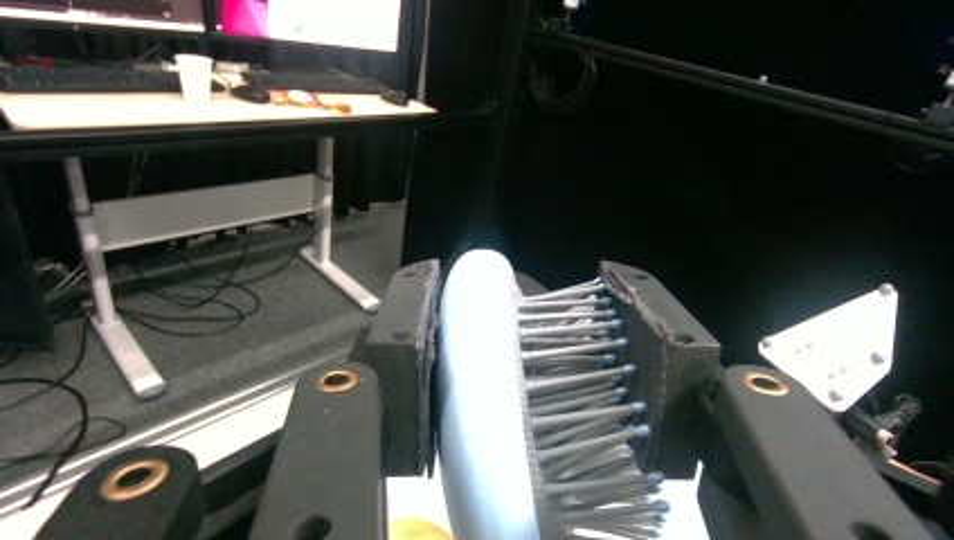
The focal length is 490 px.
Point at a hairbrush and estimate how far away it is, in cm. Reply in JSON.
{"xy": [493, 392], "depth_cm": 8.0}
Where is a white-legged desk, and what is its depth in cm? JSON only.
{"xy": [203, 113], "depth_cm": 105.3}
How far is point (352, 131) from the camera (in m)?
1.18
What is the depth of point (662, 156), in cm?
126.2
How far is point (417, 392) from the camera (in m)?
0.08
